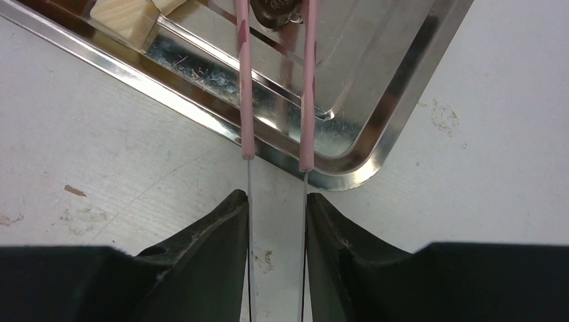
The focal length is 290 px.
Is the dark chunk located at [274, 14] less than 9 cm from the camera? Reply YES or NO.
NO
Is pixel [365, 162] less than 43 cm from the camera? Reply YES or NO.
YES
Is pixel [364, 177] less than 9 cm from the camera? Reply YES or NO.
NO
